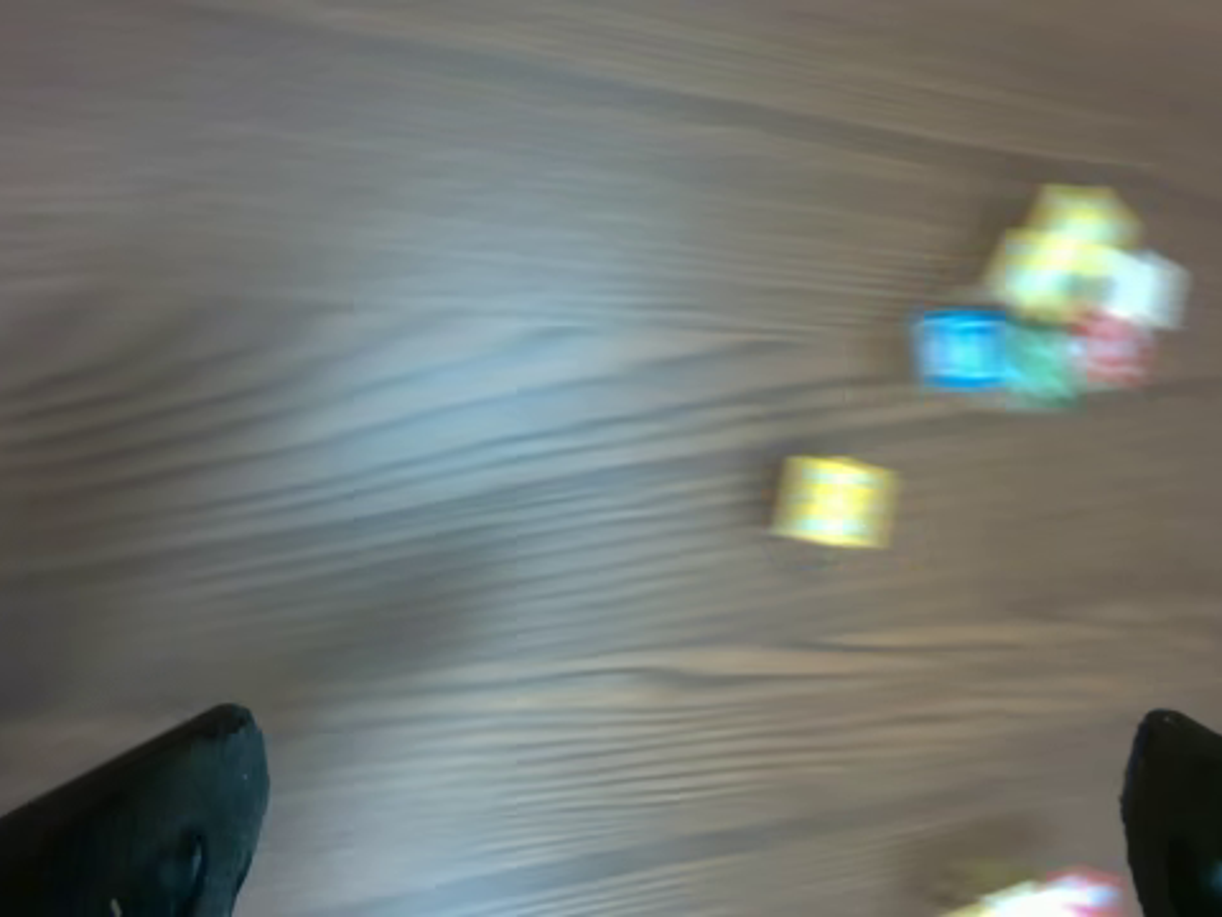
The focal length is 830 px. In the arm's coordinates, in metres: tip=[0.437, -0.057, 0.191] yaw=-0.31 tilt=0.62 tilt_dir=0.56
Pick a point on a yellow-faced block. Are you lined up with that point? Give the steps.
Yellow-faced block: pixel (836, 508)
Spot straight below the gripper: (429, 565)
Gap right in the picture ~ 0.141 m
Gap up in the picture ~ 0.019 m
Picture right, in the arm's axes = (cos(yaw), sin(yaw)) = (cos(-0.31), sin(-0.31)) = (0.952, -0.305)
Picture up, in the arm's axes = (-sin(yaw), cos(yaw)) = (0.305, 0.952)
Move = gap right * picture right + gap up * picture up = 0.141 * (0.952, -0.305) + 0.019 * (0.305, 0.952) = (0.140, -0.025) m
Target = tip + move = (0.437, -0.057) + (0.140, -0.025) = (0.577, -0.082) m
Length of the move = sqrt(0.140**2 + (-0.025)**2) = 0.142 m
Lined up (within 0.02 m)? 0.142 >= 0.02, so no
